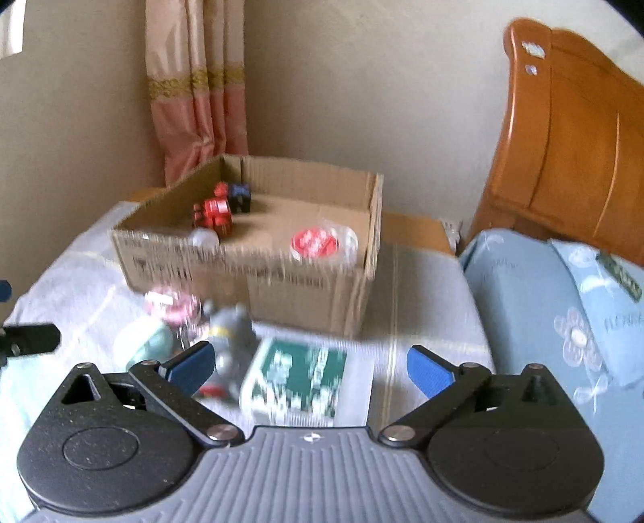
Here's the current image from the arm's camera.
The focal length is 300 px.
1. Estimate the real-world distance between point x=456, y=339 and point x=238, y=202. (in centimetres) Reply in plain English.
A string stretched from point x=456, y=339 to point x=238, y=202 would measure 31.5 cm.
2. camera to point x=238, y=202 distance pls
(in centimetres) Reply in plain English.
In this image, the depth of point x=238, y=202 is roughly 38.8 cm.
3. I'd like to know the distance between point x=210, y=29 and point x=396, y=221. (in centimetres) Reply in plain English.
The Euclidean distance from point x=210, y=29 to point x=396, y=221 measures 61.0 cm.
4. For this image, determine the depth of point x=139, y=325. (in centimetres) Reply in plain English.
Relative to the camera, point x=139, y=325 sits at a depth of 23.5 cm.
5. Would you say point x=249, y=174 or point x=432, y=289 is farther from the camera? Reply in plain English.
Measured from the camera, the farther of point x=249, y=174 and point x=432, y=289 is point x=249, y=174.
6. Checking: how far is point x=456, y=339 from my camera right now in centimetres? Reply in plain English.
Relative to the camera, point x=456, y=339 sits at a depth of 27.3 cm.
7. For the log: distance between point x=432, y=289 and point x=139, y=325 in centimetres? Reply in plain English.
As the crow flies, point x=432, y=289 to point x=139, y=325 is 31.1 cm.
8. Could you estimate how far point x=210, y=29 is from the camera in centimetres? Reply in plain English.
In this image, the depth of point x=210, y=29 is roughly 48.8 cm.
